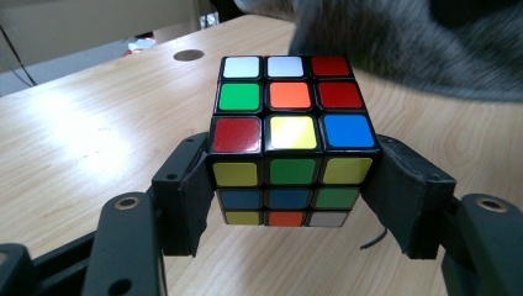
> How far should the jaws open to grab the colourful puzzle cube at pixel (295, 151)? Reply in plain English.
A grasp on the colourful puzzle cube at pixel (295, 151) requires a jaw opening of about 0.054 m.
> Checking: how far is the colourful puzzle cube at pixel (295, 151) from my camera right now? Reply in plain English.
The colourful puzzle cube at pixel (295, 151) has a depth from the camera of 0.085 m.
